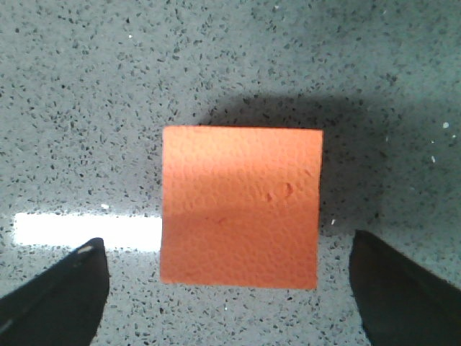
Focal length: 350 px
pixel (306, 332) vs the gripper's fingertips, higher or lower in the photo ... Lower.
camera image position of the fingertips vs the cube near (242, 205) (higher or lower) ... Lower.
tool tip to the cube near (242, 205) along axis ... 0.021 m.
